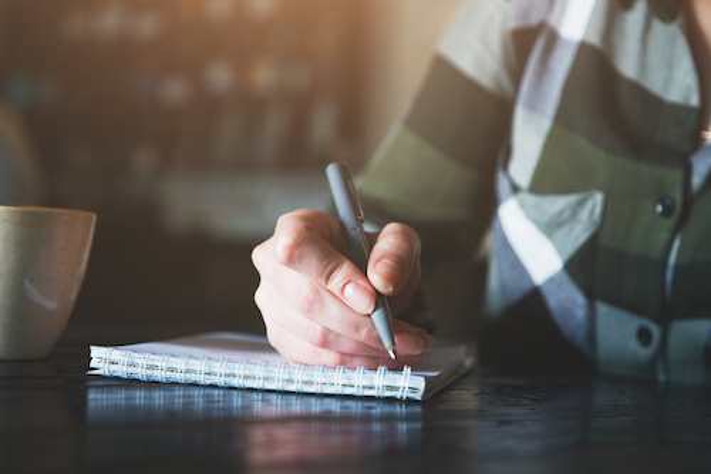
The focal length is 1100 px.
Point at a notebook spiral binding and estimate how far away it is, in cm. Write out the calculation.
Position in the image: (258, 373)
Edges: (101, 362), (414, 387)
Span in the image = sqrt((414 - 101)**2 + (387 - 362)**2) = 314 px
Actual span ~ 17.4 cm
Depth = focal length * actual span / span in the image = 1100 * 17.4 / 314 = 61.0 cm
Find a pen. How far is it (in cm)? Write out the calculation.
Position in the image: (359, 244)
Edges: (334, 162), (394, 357)
Span in the image = sqrt((394 - 334)**2 + (357 - 162)**2) = 204 px
Actual span ~ 12.8 cm
Depth = focal length * actual span / span in the image = 1100 * 12.8 / 204 = 69.0 cm
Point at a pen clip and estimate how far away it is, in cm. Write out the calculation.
Position in the image: (353, 194)
Edges: (343, 164), (363, 222)
Span in the image = sqrt((363 - 343)**2 + (222 - 164)**2) = 61 px
Actual span ~ 3.9 cm
Depth = focal length * actual span / span in the image = 1100 * 3.9 / 61 = 70.3 cm
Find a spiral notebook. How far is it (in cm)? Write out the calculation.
Position in the image: (273, 367)
Edges: (91, 356), (464, 373)
Span in the image = sqrt((464 - 91)**2 + (373 - 356)**2) = 373 px
Actual span ~ 21.0 cm
Depth = focal length * actual span / span in the image = 1100 * 21.0 / 373 = 61.9 cm
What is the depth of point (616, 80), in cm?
91.5
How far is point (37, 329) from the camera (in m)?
0.696
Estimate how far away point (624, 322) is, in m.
0.854
